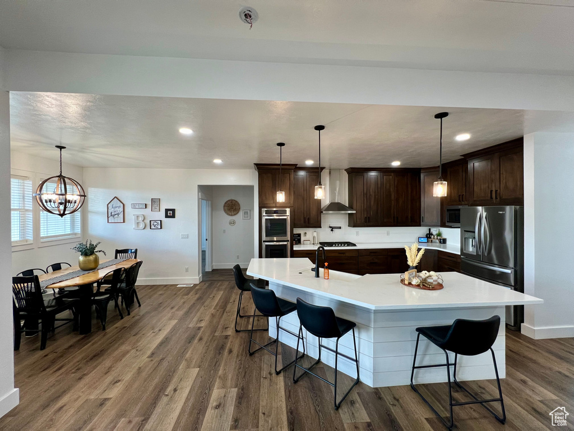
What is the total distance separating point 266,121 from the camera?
2.63m

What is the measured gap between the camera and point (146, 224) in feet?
18.5

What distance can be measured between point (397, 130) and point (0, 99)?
3.69 metres

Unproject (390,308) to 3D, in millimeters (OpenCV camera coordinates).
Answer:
(778, 698, 1871)

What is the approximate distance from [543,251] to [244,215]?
244 inches

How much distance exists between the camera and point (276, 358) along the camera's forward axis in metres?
2.63

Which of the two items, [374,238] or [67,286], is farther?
[374,238]

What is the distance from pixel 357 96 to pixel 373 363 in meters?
2.36

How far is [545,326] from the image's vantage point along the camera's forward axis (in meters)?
3.15

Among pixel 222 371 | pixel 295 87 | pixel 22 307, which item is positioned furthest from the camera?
pixel 22 307

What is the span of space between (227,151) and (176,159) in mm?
1273

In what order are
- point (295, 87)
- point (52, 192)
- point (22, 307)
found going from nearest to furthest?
point (295, 87) → point (22, 307) → point (52, 192)

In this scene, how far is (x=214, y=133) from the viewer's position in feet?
10.1

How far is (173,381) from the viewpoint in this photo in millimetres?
2377

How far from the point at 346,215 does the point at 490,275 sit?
2923 millimetres

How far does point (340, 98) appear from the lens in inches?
82.7

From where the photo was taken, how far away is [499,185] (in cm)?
362

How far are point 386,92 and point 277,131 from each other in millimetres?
1287

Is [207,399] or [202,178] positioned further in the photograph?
[202,178]

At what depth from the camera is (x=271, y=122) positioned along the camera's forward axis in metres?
2.67

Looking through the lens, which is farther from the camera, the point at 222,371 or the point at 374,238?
the point at 374,238

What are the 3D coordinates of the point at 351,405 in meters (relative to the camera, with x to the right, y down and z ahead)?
(0.54, 1.57, 2.06)

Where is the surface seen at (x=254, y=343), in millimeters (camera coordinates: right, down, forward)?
(-407, 1590, 3088)
